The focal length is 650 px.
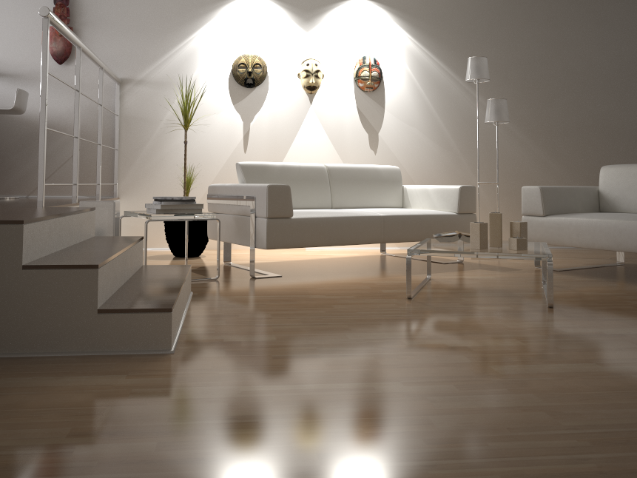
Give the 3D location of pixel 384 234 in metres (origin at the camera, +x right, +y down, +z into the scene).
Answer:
(0.44, -0.04, 4.38)

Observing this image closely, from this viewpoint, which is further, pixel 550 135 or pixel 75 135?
pixel 550 135

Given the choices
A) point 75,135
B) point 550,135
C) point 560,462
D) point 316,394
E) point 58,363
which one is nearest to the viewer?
point 560,462

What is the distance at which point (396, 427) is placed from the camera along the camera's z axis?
1.64 m

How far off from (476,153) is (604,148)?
1259 mm

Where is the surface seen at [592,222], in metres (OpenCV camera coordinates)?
(1.71, -0.11, 4.13)

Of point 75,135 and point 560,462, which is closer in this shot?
point 560,462

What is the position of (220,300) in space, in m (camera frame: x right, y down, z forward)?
(-0.49, 0.30, 3.27)

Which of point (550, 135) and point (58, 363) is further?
point (550, 135)

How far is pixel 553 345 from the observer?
2.47 metres

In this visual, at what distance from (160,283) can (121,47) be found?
134 inches

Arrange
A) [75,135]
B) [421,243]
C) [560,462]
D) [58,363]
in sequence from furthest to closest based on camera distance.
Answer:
[75,135] > [421,243] > [58,363] > [560,462]

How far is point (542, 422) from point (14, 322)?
1.66 m

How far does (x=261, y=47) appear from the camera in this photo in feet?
18.5

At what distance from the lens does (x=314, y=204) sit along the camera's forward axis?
4.78m

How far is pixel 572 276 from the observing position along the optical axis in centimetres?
429

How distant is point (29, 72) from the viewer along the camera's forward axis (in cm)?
540

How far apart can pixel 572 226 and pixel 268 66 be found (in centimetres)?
292

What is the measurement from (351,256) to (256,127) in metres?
1.44

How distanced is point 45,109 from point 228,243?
5.89 feet

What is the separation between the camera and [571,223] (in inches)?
167

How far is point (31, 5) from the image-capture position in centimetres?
535

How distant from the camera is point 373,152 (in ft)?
19.3
